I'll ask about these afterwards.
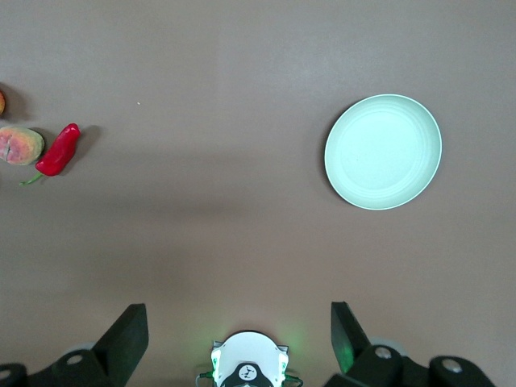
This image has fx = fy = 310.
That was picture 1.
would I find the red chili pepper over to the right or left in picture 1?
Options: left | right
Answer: left
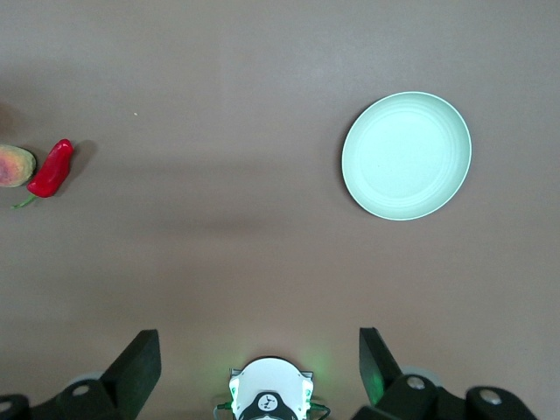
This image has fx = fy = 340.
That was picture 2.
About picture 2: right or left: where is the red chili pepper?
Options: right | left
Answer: left
